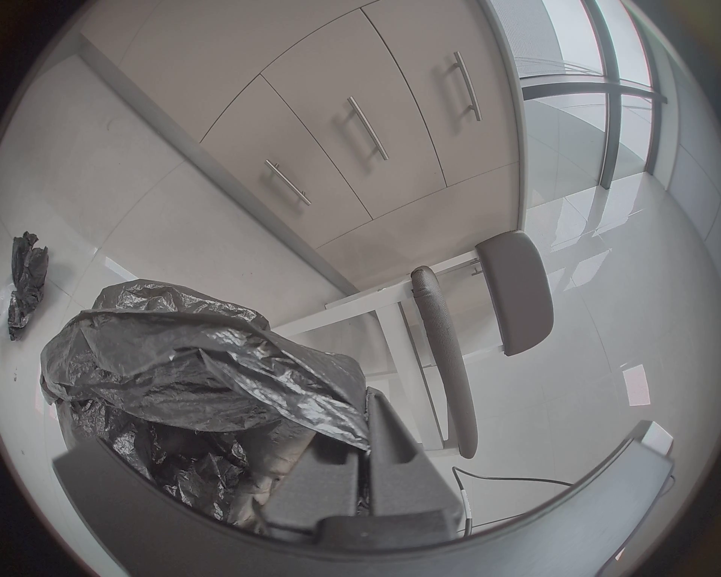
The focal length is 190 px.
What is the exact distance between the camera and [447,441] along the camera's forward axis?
0.301 metres

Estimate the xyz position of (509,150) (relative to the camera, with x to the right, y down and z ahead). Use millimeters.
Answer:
(369, -342, 342)

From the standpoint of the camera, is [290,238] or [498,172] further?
[290,238]

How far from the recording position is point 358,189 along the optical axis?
1.513 feet

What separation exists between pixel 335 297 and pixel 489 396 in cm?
89.6

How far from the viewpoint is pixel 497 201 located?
46.9cm

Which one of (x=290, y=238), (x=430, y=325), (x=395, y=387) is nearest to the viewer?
(x=430, y=325)

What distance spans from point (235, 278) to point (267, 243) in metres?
0.186

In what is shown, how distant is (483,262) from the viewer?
1.774 feet

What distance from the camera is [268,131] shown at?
32.4 centimetres

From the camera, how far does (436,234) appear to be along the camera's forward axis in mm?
587

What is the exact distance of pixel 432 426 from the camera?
0.959 feet

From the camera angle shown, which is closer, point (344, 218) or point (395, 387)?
point (344, 218)

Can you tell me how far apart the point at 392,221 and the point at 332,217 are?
6.98 inches

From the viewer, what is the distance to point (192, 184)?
38.4cm

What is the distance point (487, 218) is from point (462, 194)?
0.462 feet

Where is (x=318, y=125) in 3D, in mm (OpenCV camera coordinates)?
(-87, -342, 327)

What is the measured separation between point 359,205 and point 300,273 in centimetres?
34.4

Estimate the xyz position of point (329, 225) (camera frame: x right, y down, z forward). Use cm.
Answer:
(-9.1, -18.7, 55.6)

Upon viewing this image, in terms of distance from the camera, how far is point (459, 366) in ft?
0.836

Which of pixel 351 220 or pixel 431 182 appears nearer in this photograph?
pixel 431 182

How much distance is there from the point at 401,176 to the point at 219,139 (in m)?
0.446

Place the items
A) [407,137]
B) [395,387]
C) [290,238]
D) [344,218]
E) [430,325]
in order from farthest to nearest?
[395,387], [290,238], [344,218], [407,137], [430,325]
